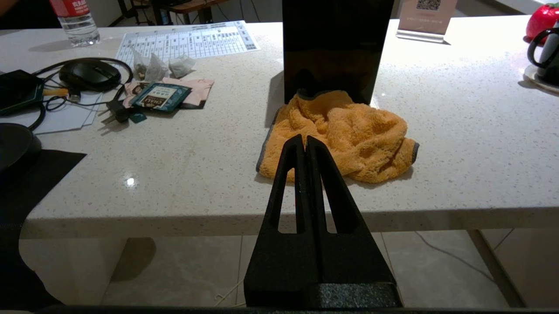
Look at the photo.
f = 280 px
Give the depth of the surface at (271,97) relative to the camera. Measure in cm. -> 46.2cm
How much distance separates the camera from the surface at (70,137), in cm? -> 38.7cm
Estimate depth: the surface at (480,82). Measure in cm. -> 48.6cm
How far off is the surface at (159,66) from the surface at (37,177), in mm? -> 263mm
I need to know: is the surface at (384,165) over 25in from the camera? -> nope
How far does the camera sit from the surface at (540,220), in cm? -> 29.9cm
